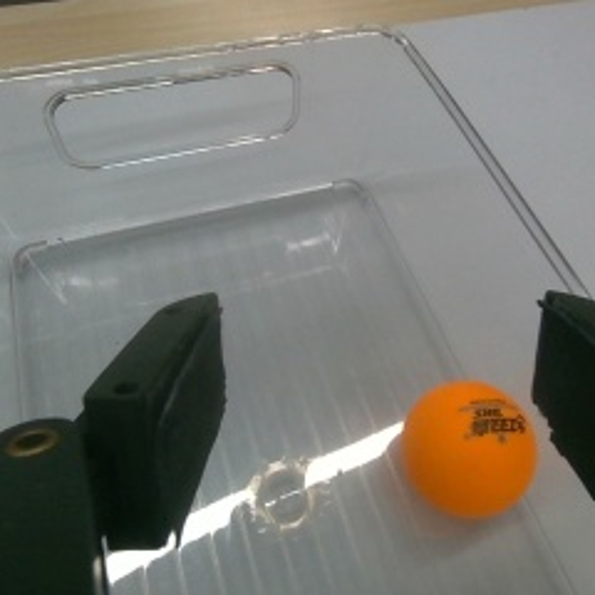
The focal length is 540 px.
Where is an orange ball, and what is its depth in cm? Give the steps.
Position in the image: (472, 447)
Edge pixels: (469, 383), (469, 519)
Apparent size = 519 - 383 = 136 px
True size ≈ 3.9 cm
Distance = focal length * true size / apparent size = 540 * 3.9 / 136 = 15.5 cm
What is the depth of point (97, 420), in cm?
6.8
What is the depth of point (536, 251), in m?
0.242
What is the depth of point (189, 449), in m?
0.082
